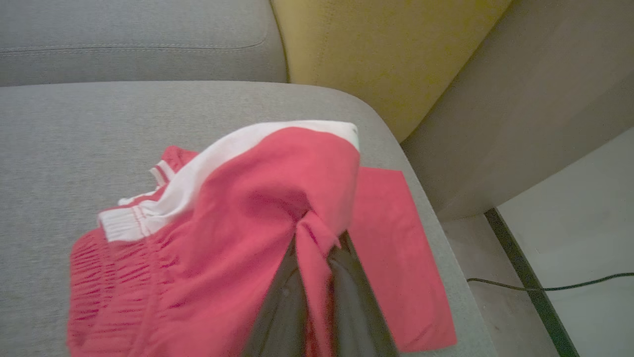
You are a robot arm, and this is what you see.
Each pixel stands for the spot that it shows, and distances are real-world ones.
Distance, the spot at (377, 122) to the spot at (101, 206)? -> 30.6 centimeters
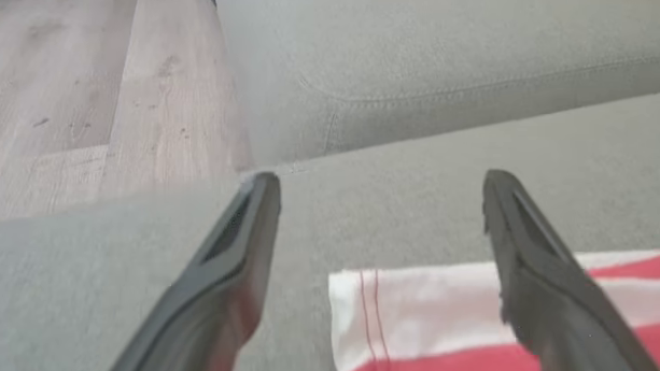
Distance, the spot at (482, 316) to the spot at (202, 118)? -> 103.2 centimeters
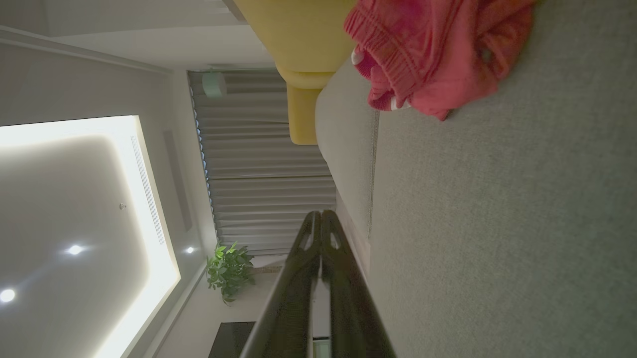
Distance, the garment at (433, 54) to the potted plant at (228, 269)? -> 363.0 centimeters
